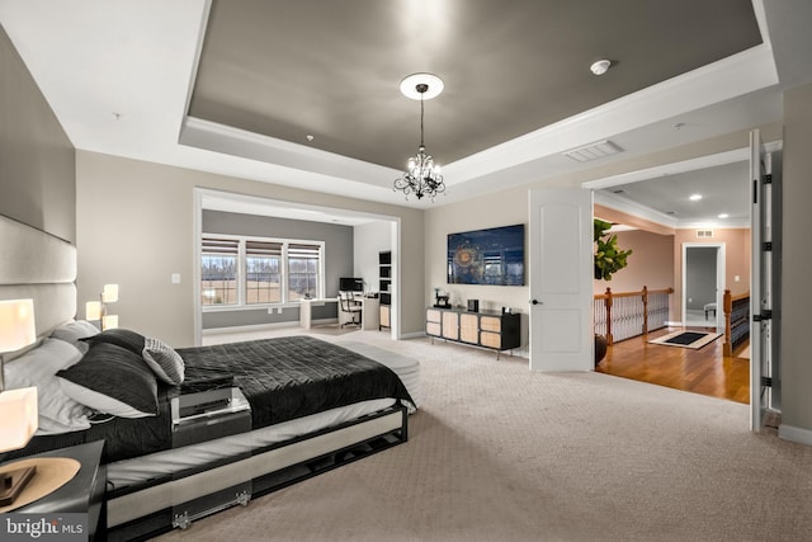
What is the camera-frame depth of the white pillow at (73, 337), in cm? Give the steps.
Edge pixels: (52, 330), (88, 348)
Real size across the view ≈ 30.1 cm
Size in pixels = sqrt((88 - 52)^2 + (348 - 330)^2) = 40 px
Focal length ≈ 360 px
Distance from the camera = focal length * real size / size in pixels = 360 * 30.1 / 40 = 270.9 cm
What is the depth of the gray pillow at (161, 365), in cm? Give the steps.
Edge pixels: (144, 339), (184, 379)
Real size across the view ≈ 37.9 cm
Size in pixels = sqrt((184 - 144)^2 + (379 - 339)^2) = 57 px
Distance from the camera = focal length * real size / size in pixels = 360 * 37.9 / 57 = 239.4 cm
